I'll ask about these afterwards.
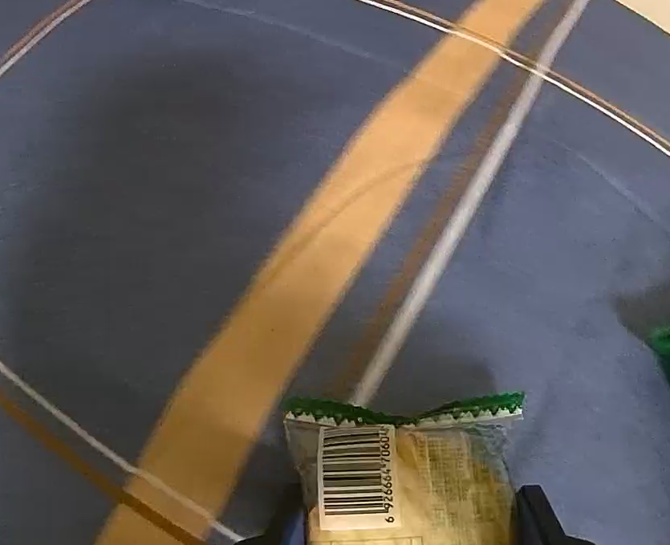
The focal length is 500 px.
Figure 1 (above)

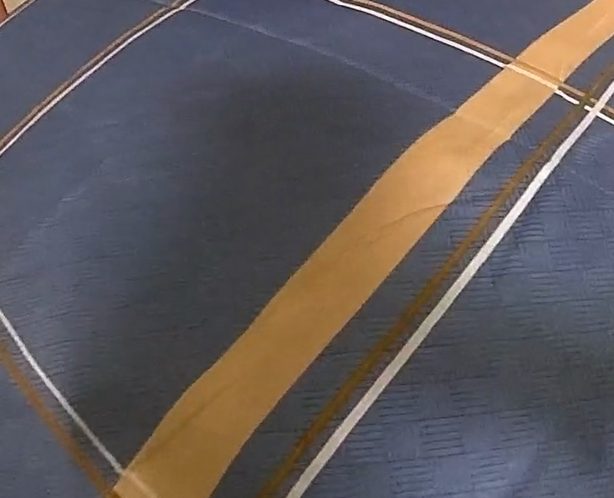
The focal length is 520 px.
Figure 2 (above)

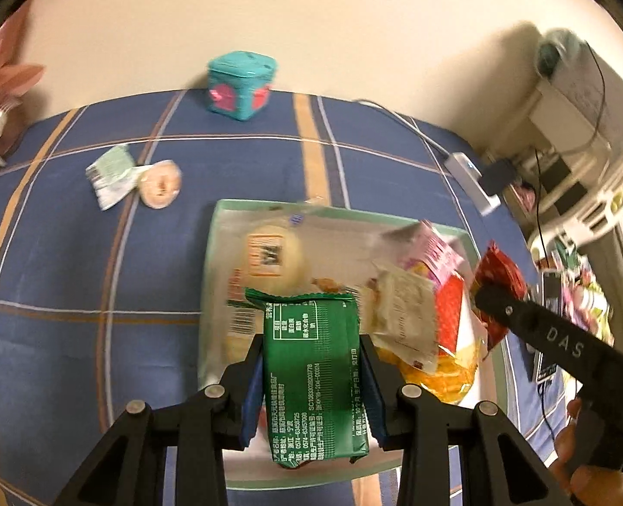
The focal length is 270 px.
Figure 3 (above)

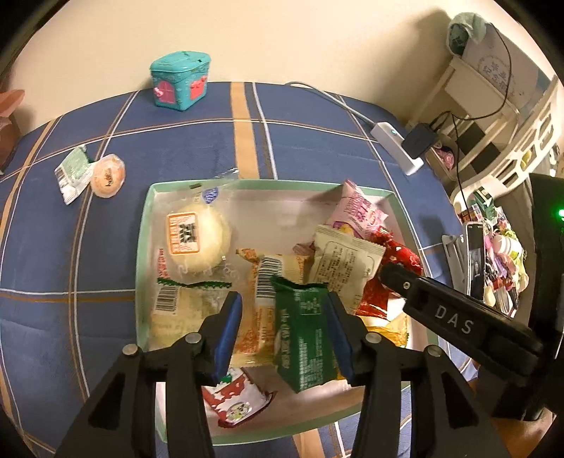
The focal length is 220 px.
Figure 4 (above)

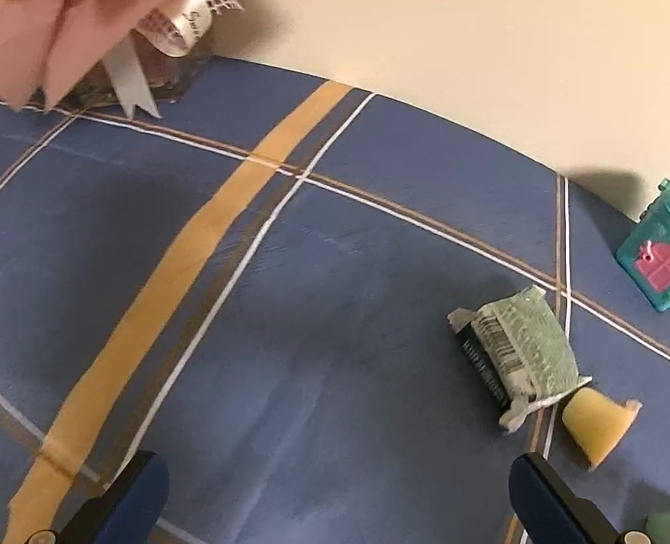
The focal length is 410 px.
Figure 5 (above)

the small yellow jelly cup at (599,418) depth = 175 mm
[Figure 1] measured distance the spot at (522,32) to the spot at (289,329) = 196 mm
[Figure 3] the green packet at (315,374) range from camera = 95 mm
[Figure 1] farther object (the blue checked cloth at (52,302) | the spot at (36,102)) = The spot at (36,102)
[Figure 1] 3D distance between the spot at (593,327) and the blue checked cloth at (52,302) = 175 mm
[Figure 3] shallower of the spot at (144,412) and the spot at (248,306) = The spot at (144,412)
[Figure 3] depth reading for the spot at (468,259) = 289 mm
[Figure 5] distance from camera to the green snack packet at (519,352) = 191 mm
